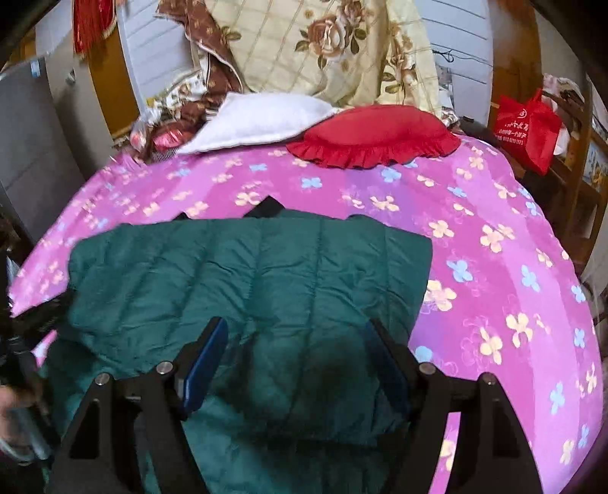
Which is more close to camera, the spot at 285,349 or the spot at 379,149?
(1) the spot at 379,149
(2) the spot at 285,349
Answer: (2)
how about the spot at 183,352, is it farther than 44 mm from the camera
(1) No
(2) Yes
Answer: (2)
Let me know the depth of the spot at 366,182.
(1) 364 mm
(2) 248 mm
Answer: (1)
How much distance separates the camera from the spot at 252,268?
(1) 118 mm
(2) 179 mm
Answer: (2)
